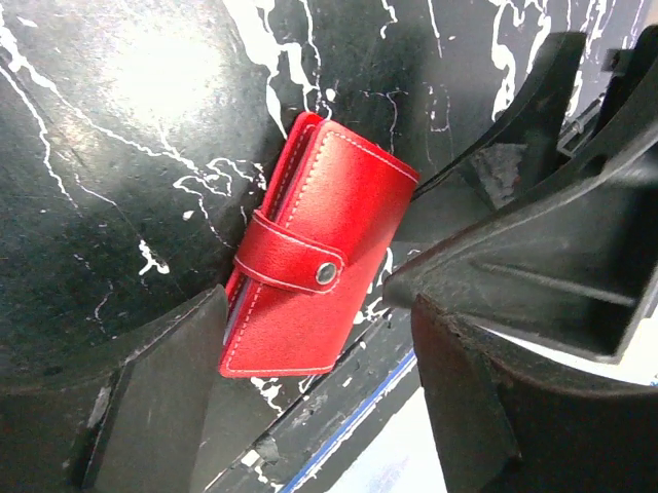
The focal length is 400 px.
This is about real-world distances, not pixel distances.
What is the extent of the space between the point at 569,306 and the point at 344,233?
85 mm

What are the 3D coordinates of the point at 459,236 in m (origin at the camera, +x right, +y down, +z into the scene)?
(0.048, -0.004, 0.140)

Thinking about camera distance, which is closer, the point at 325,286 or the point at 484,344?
the point at 484,344

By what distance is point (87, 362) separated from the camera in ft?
0.27

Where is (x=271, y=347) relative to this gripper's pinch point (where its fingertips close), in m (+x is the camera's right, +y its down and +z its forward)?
(-0.019, 0.021, 0.016)

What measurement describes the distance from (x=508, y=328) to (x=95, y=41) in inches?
6.05

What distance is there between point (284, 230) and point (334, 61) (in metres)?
0.07

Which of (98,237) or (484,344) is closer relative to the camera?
(484,344)

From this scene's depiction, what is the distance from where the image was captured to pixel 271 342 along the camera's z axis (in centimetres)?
16.4

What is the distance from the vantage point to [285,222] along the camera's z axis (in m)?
0.15

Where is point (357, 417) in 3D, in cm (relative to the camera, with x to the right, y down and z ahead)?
(2.6, 12.2, 29.0)

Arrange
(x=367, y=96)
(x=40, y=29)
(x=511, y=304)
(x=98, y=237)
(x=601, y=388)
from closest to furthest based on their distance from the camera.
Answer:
1. (x=601, y=388)
2. (x=40, y=29)
3. (x=98, y=237)
4. (x=511, y=304)
5. (x=367, y=96)

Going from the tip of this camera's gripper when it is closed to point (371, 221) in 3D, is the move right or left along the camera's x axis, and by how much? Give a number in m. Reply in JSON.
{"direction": "right", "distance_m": 0.023}

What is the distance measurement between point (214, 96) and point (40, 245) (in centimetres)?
6.7

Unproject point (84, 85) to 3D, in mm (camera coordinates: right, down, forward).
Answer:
(-61, -42, 103)

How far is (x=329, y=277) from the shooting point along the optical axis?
0.537 ft

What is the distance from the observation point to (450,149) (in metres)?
0.23

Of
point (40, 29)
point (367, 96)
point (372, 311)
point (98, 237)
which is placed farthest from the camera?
point (372, 311)

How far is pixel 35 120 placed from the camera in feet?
0.33

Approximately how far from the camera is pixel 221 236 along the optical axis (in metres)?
0.15

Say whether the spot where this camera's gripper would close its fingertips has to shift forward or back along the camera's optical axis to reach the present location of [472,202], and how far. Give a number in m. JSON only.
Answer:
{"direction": "forward", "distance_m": 0.050}

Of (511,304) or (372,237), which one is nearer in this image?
(511,304)

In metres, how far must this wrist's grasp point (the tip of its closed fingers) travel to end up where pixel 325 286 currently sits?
0.02

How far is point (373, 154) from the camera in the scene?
15.5 centimetres

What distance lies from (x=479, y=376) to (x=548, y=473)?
0.90 inches

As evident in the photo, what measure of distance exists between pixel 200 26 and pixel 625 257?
0.491ft

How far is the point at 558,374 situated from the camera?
0.249 feet
